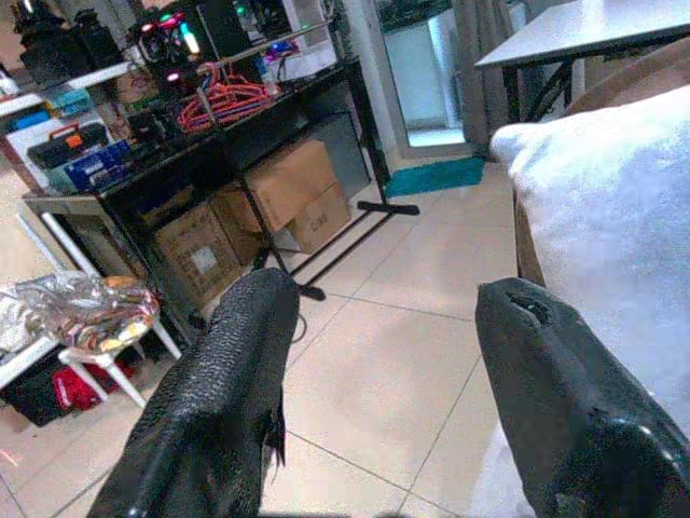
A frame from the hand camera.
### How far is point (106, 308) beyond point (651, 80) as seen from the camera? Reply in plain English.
Point (106, 308) sits deeper in the scene than point (651, 80), by 58.8 cm.

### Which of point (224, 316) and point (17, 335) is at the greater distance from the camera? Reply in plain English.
When point (224, 316) and point (17, 335) are compared by camera distance, the farther is point (17, 335).

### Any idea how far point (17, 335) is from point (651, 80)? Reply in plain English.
As the crow flies, point (17, 335) to point (651, 80) is 191.0 cm.

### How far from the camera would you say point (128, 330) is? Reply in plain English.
The distance from the camera to point (128, 330) comes out to 138.7 cm.

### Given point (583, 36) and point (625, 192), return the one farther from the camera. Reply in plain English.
Between point (583, 36) and point (625, 192), the one lying at greater depth is point (583, 36).

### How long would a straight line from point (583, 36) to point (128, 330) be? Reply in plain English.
The distance of point (583, 36) from point (128, 330) is about 149.6 cm.

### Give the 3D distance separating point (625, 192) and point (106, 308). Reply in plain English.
As the crow flies, point (625, 192) to point (106, 308) is 143.2 cm.

